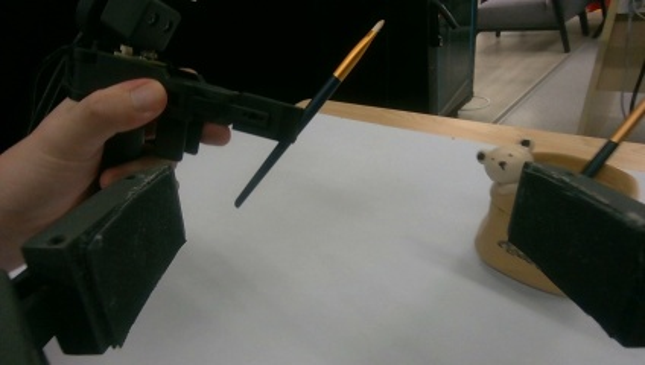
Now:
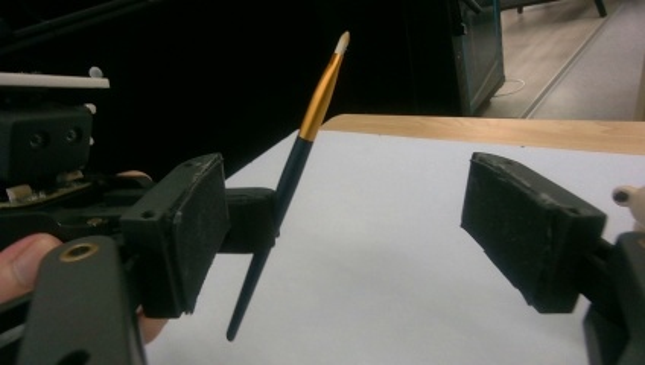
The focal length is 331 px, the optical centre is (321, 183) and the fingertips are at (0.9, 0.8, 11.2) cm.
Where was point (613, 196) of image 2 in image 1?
[477, 156]
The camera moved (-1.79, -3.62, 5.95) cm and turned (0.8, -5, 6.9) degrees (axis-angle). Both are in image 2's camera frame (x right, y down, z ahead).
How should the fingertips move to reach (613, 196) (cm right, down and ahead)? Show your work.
Match in image 1: (477, 156)
Lens distortion: small
With the camera's turn undone = (477, 156) rotated by (-0.8, 5, -6.9) degrees = (509, 138)
Shift in x = 509 − 613 = -104 px
Pixels from centre = 509 − 321 = 188 px
Depth = (focal length × move right − pixels from centre × move ahead) / shift = (331 × (-1.79) − 188 × 5.95) / (-104) = (-592.49 − 1118.6) / (-104) = -1711.09 / (-104) = 16.5 cm
Right of the camera ≈ 14.8 cm
Down from the camera ≈ 0.7 cm
From the fingertips = (right, down, depth) − fingertips = (14.8, 0.7, 16.5) − (0.9, 0.8, 11.2) = (13.9, -0.1, 5.3) cm
Is that point where the fingertips would close? no
